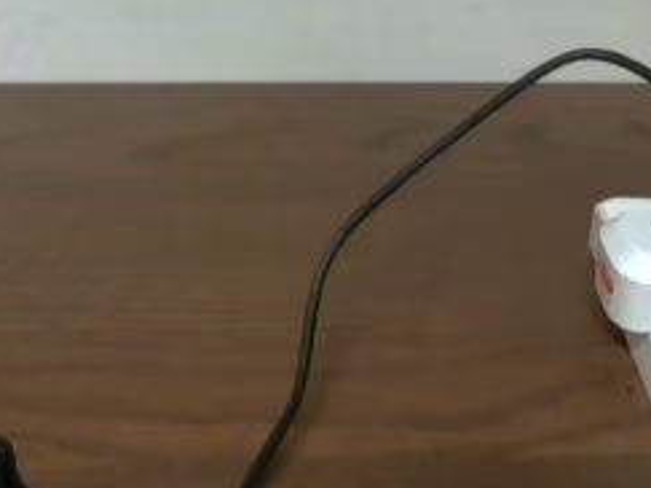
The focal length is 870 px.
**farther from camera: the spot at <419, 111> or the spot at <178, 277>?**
the spot at <419, 111>

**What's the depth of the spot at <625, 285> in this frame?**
0.327 meters

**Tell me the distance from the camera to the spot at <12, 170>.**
0.527 meters

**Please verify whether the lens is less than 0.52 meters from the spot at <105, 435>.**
yes

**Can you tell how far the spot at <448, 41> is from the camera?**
0.592 meters

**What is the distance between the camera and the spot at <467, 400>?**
0.346 meters

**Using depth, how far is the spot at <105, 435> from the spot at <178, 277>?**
0.102 meters

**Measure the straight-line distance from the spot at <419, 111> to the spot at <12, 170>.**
0.249 meters

